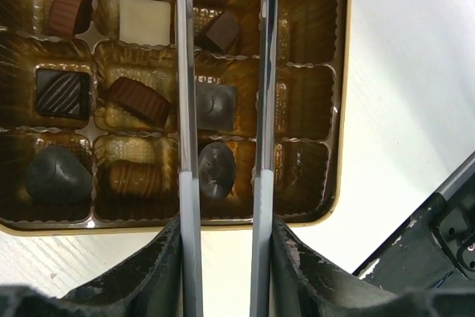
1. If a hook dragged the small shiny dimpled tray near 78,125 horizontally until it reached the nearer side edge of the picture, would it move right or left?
left
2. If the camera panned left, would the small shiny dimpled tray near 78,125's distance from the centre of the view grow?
no
